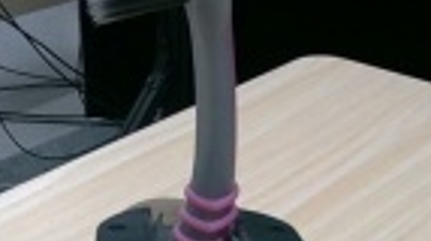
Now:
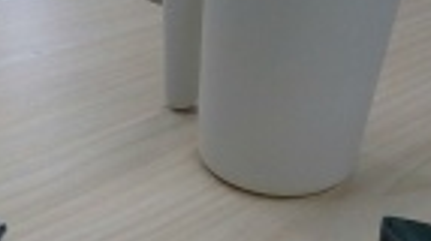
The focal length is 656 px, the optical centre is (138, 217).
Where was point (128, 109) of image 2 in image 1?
out of view
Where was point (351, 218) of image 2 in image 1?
out of view
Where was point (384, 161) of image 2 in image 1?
out of view
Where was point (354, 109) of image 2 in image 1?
out of view
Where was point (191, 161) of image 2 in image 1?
out of view
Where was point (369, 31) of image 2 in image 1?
out of view
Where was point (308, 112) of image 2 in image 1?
out of view
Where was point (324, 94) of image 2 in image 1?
out of view
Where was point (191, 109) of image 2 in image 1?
out of view
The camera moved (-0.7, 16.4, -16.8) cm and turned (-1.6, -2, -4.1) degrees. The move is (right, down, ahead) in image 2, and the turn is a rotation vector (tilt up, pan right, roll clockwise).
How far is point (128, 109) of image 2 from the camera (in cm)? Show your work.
Same point in image 1: out of view, so can't triangulate
Depth by eye ~ 34.0 cm
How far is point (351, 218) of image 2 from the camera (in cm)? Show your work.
Same point in image 1: out of view, so can't triangulate
Depth by eye ~ 26.3 cm
